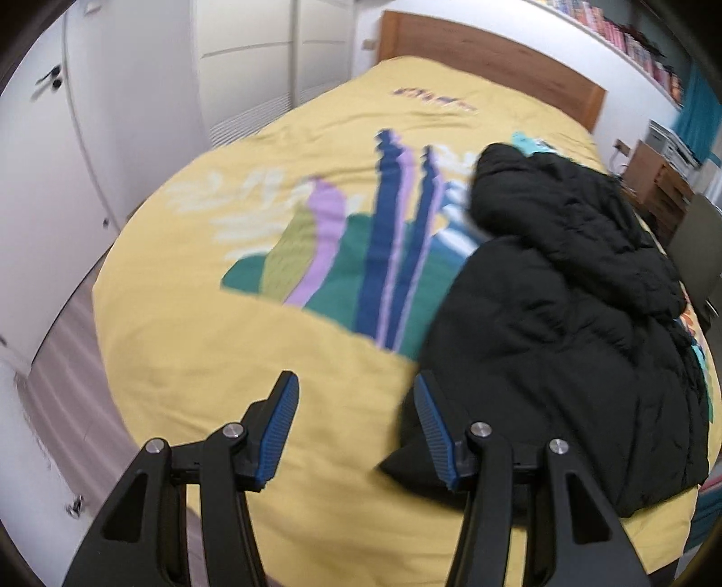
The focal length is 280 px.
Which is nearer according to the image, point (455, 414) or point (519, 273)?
point (455, 414)

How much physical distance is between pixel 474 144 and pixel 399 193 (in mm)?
404

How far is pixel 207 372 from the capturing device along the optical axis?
0.23m

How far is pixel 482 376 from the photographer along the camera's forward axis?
20.0cm

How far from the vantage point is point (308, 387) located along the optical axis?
0.748 feet

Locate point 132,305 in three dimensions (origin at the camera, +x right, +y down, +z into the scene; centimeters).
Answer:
(-27.4, 0.2, 26.3)

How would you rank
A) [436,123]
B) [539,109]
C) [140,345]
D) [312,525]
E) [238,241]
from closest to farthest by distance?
[312,525], [140,345], [238,241], [436,123], [539,109]

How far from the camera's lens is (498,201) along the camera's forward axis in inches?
12.58

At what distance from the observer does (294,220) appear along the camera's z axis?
368 mm

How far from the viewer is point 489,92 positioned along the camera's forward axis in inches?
44.12

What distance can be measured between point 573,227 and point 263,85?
1331 millimetres

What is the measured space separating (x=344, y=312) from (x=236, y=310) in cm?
11.3

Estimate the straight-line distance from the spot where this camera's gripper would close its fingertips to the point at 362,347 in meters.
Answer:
0.12

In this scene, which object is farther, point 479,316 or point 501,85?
point 501,85

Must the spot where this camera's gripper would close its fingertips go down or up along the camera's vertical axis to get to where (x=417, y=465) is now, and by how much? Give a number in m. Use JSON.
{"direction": "down", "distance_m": 0.072}

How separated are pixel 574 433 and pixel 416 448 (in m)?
0.14

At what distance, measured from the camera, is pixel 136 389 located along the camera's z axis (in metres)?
0.21

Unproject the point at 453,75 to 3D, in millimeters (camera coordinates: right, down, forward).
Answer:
(585, -1375, 1177)

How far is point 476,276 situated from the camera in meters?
0.27

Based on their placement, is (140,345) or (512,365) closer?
(512,365)

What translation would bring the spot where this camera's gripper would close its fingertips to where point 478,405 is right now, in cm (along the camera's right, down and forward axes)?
(9.2, 4.1, 5.5)

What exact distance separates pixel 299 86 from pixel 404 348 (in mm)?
1580

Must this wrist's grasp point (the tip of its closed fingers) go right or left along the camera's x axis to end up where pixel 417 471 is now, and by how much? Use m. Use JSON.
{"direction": "right", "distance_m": 0.041}

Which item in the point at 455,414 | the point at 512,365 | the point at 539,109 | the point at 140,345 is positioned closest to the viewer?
the point at 455,414

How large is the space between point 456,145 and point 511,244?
0.43 m

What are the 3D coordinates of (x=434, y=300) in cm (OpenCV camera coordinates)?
(8.1, -0.5, 28.4)

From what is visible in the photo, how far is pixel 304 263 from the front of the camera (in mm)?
322
